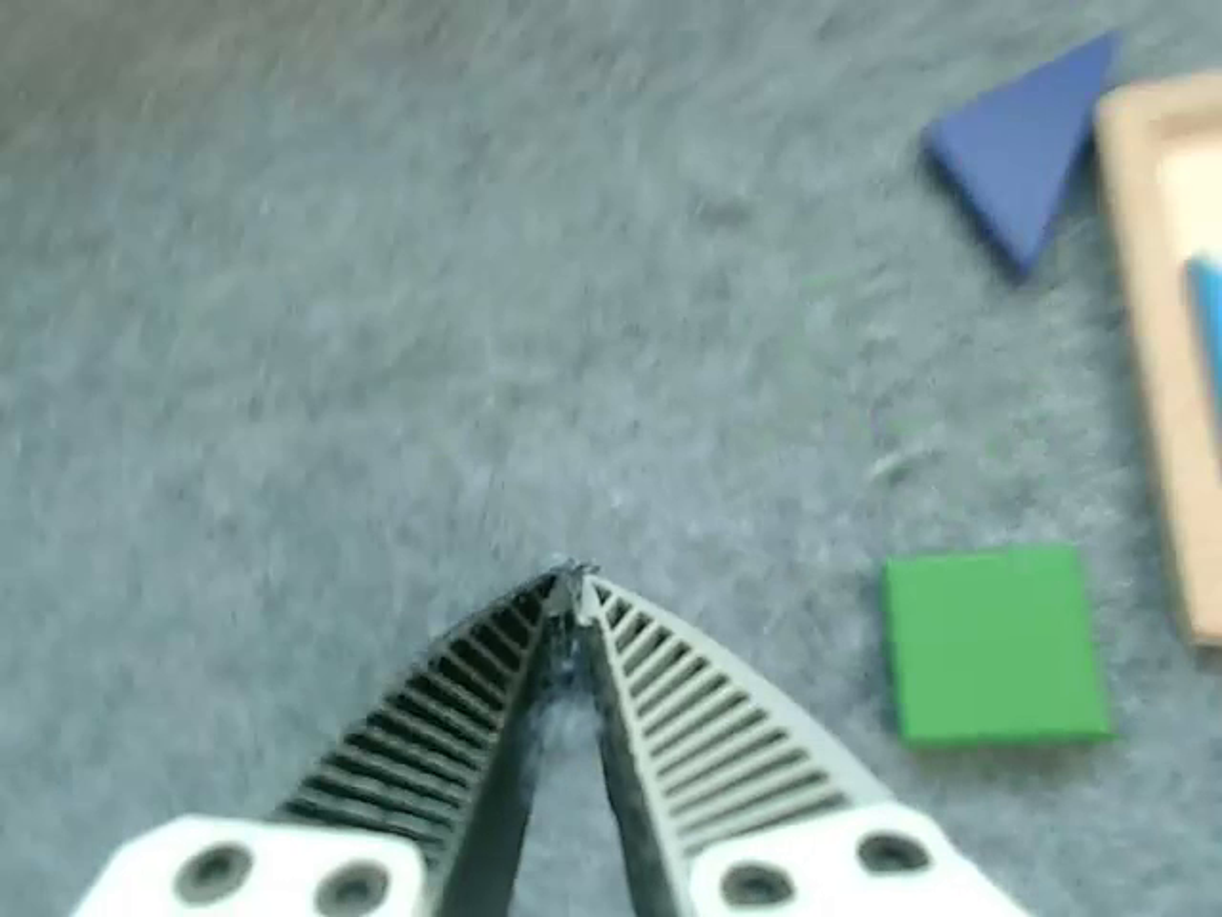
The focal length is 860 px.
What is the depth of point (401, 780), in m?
0.087
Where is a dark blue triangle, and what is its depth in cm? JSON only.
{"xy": [1012, 144], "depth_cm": 19.7}
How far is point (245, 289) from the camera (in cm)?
27.5
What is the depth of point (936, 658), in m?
0.163
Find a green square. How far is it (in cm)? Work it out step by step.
Location: (990, 629)
Edge pixels: (989, 553), (1004, 741)
Span in pixels = sqrt((1004 - 989)^2 + (741 - 553)^2) = 189 px
Actual span: about 3.5 cm
Distance from the camera = focal length * actual span / span in pixels = 860 * 3.5 / 189 = 15.9 cm
